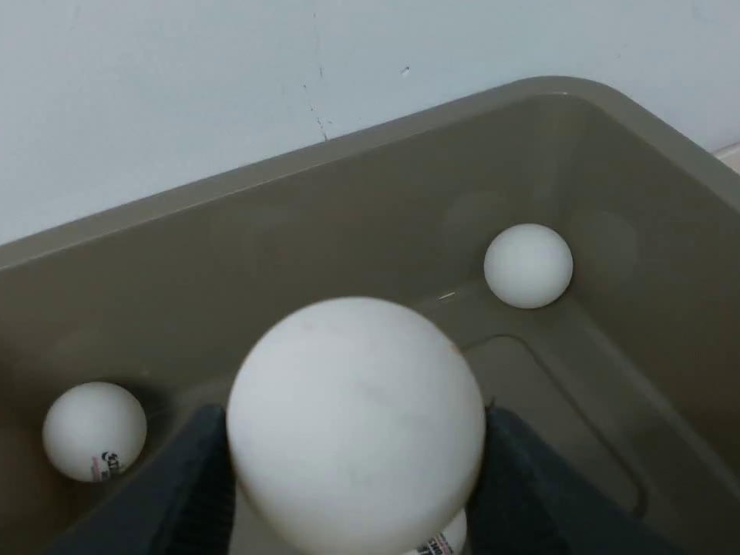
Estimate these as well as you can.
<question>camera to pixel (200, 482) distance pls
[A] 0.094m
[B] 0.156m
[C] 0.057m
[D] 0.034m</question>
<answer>[A] 0.094m</answer>
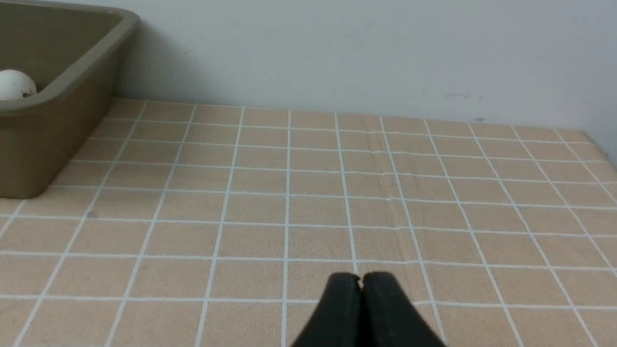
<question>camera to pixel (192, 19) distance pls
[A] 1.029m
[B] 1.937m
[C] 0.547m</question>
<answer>[C] 0.547m</answer>
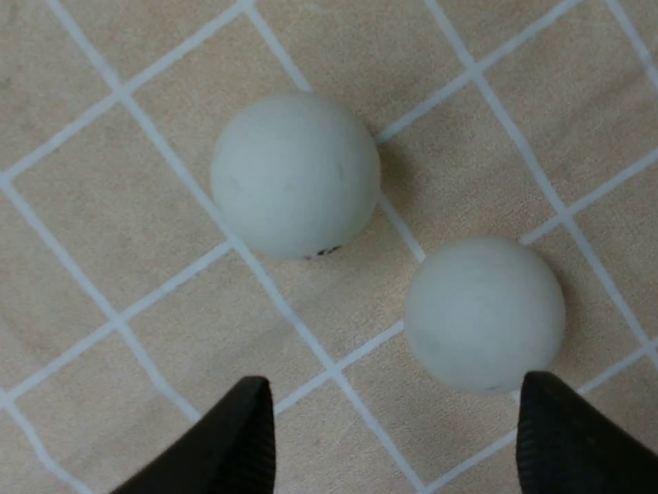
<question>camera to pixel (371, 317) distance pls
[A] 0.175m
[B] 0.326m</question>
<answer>[A] 0.175m</answer>
